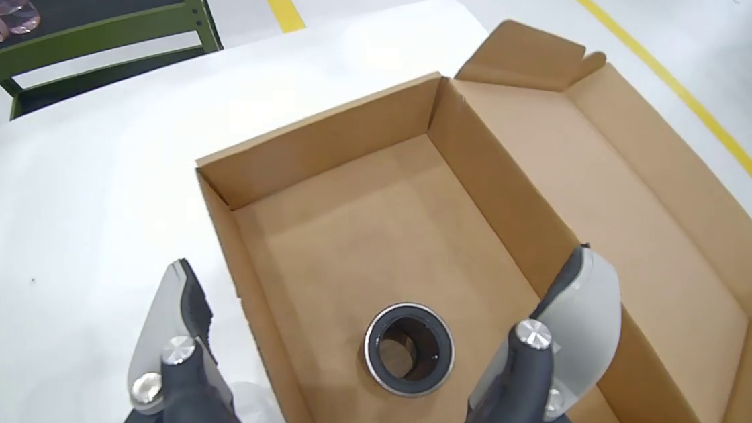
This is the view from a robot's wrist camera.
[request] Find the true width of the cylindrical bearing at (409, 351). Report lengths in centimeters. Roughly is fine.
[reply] Best guess: 5 cm.
